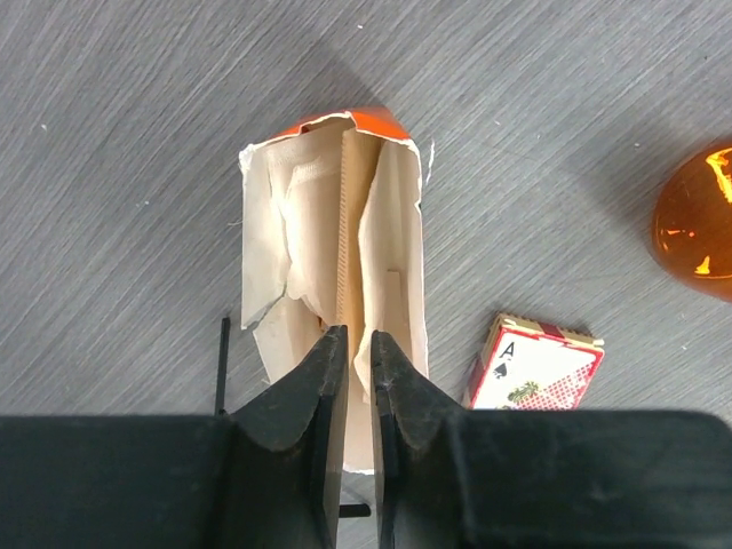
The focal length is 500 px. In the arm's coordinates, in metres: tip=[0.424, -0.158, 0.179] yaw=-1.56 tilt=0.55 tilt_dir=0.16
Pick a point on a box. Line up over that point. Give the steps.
Box: at (538, 360)
Where the gripper would land: (383, 223)
Gap right in the image ≈ 0.097 m
Gap up in the image ≈ -0.081 m
Image right, in the arm's axes = (cos(yaw), sin(yaw)) = (cos(-1.56), sin(-1.56)) = (0.011, -1.000)
Image up, in the arm's axes = (-sin(yaw), cos(yaw)) = (1.000, 0.011)
Move = gap right × image right + gap up × image up = 0.097 × (0.011, -1.000) + (-0.081) × (1.000, 0.011) = (-0.080, -0.098) m
Target = tip + move = (0.424, -0.158) + (-0.080, -0.098) = (0.344, -0.256) m
Length of the move = √((-0.080)² + (-0.098)²) = 0.127 m
Lined up before the move (within 0.02 m)? 0.127 ≥ 0.02, so no
